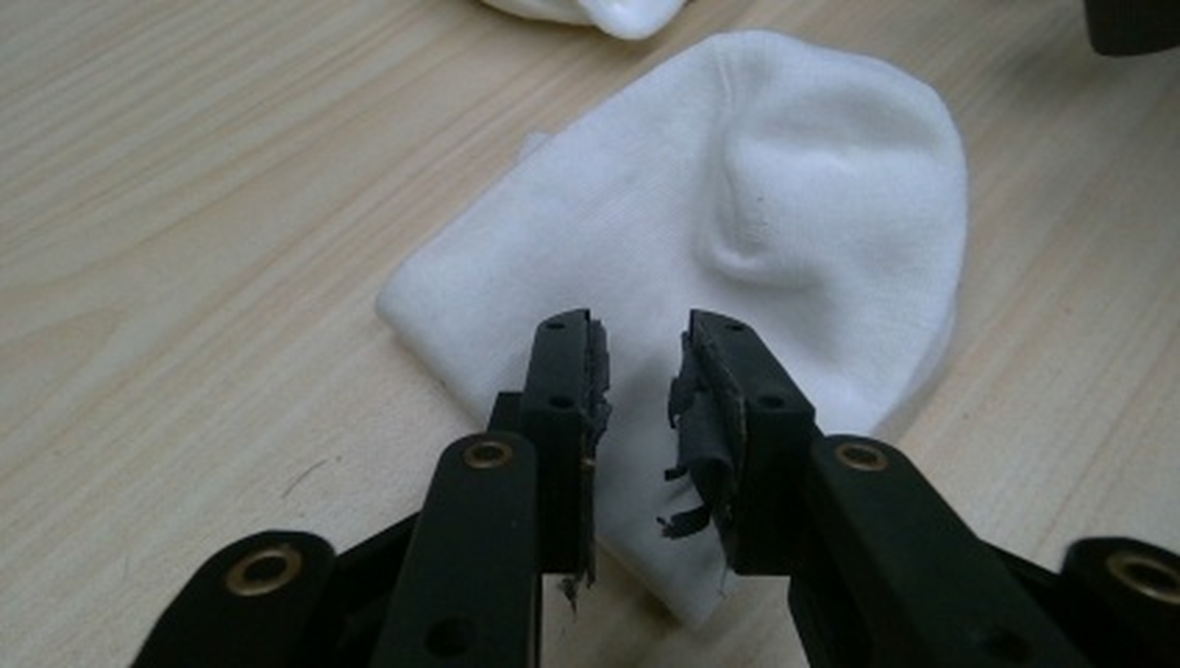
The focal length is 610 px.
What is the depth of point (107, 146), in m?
0.151
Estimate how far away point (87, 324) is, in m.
0.128
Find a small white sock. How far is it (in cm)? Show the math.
Location: (747, 196)
Opposite edges: (575, 122), (875, 428)
Size in the image = sqrt((875 - 575)**2 + (428 - 122)**2) = 429 px
Actual size ~ 7.2 cm
Distance = focal length * actual size / size in the image = 610 * 7.2 / 429 = 10.2 cm
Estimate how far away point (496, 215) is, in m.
0.102
